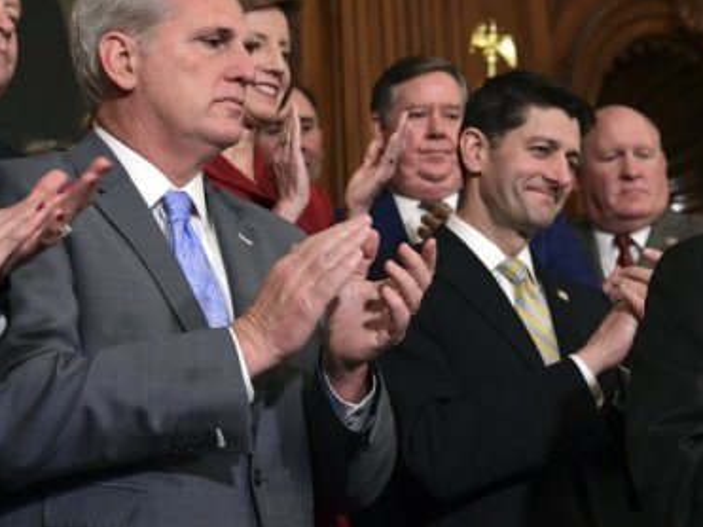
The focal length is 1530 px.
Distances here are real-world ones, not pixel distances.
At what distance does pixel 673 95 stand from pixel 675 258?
5214mm

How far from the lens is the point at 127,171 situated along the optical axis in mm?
2389

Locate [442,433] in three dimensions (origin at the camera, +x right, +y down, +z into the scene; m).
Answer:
(0.16, 0.30, 2.67)

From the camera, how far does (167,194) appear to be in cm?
240

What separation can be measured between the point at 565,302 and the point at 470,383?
0.39 m

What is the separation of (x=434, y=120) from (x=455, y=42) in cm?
205

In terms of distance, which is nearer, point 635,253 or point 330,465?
point 330,465

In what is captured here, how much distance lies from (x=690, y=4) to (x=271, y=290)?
515cm

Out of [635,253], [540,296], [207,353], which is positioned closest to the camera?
[207,353]

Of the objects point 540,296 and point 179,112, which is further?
point 540,296

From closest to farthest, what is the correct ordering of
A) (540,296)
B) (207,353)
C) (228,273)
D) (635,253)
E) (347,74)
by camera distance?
(207,353) → (228,273) → (540,296) → (635,253) → (347,74)

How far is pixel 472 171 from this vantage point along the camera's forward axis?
3.28 m

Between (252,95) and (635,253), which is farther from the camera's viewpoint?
(635,253)

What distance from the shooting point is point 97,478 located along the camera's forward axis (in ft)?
6.90

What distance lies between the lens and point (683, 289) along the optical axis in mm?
2256

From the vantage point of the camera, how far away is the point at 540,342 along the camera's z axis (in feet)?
9.82

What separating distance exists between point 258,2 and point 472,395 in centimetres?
87

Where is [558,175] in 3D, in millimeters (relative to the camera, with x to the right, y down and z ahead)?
(443, -189, 3260)

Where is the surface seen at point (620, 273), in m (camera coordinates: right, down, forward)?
(0.48, 0.02, 2.70)

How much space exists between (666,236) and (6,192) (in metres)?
2.39

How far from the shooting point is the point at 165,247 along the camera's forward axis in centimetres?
228

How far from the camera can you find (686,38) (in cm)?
692

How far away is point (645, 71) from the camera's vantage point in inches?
282
